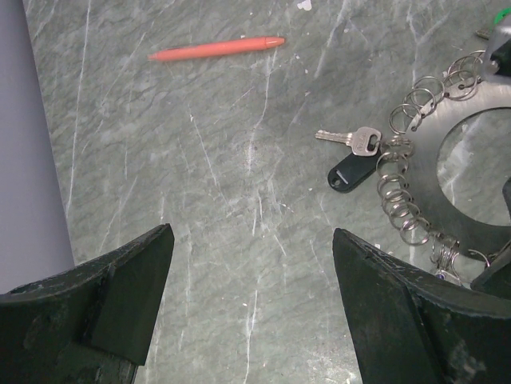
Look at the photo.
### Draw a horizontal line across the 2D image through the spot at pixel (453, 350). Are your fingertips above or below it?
Above.

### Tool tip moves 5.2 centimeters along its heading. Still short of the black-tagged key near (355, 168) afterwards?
Yes.

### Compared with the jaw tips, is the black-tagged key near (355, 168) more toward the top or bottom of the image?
Top.

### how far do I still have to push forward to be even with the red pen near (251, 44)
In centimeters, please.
20.8 centimeters.

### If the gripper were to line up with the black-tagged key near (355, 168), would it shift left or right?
Right.

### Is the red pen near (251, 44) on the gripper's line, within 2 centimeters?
Yes.

